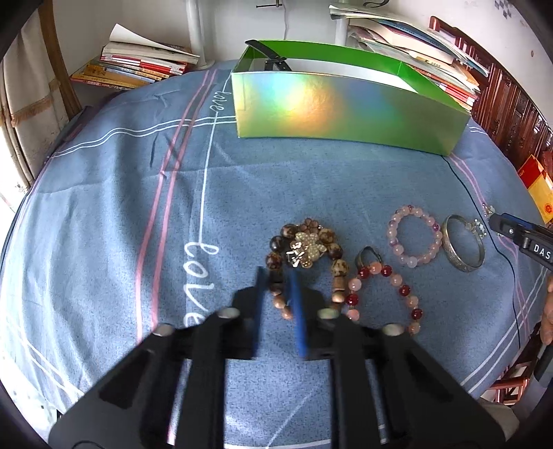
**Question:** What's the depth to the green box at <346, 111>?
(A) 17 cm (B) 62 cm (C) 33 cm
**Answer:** A

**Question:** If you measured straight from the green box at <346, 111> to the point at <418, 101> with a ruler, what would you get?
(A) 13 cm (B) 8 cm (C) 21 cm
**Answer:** B

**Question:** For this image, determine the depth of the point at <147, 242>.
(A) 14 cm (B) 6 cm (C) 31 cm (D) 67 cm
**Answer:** A

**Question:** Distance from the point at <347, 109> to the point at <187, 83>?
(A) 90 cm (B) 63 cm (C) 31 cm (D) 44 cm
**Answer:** C

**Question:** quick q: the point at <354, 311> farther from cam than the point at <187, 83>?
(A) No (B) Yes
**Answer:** A

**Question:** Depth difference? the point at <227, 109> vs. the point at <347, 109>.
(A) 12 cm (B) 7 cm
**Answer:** B

